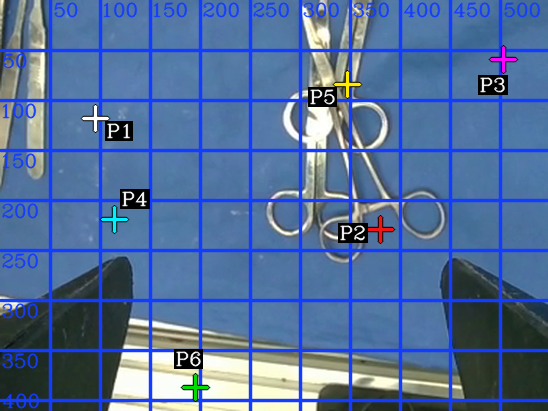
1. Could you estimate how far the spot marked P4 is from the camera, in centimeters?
The image puts the spot marked P4 at a depth of 35.2 centimeters.
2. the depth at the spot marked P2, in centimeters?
Looking through the camera, the spot marked P2 is about 31.9 centimeters away.
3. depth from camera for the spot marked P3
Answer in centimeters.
The image puts the spot marked P3 at a depth of 27.8 centimeters.
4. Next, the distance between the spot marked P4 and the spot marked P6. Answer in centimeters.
The vector from the spot marked P4 to the spot marked P6 has a length of 12.5 centimeters.
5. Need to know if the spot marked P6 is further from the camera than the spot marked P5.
yes
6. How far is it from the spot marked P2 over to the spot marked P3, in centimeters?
The actual distance between the spot marked P2 and the spot marked P3 is close to 11.1 centimeters.
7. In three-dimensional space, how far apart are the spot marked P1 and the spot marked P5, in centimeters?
The vector from the spot marked P1 to the spot marked P5 has a length of 14.7 centimeters.
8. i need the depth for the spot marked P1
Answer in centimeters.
The range from the camera to the spot marked P1 is 33.3 centimeters.
